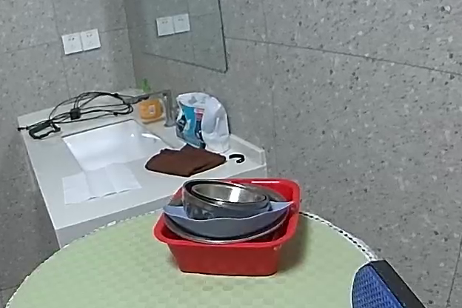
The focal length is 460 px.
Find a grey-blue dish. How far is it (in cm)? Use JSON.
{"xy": [223, 225], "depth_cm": 64.4}
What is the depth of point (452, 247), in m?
0.673
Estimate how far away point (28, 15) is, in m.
1.930
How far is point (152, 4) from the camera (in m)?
1.735
